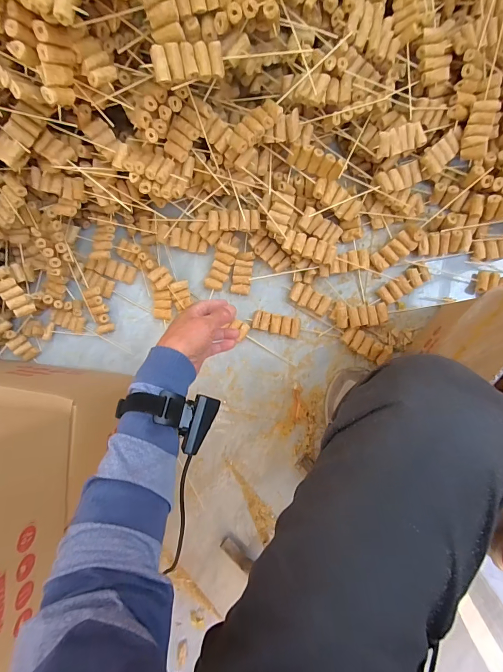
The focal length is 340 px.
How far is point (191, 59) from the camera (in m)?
0.434
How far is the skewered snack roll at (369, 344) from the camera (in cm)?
65.0
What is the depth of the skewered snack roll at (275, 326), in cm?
68.8
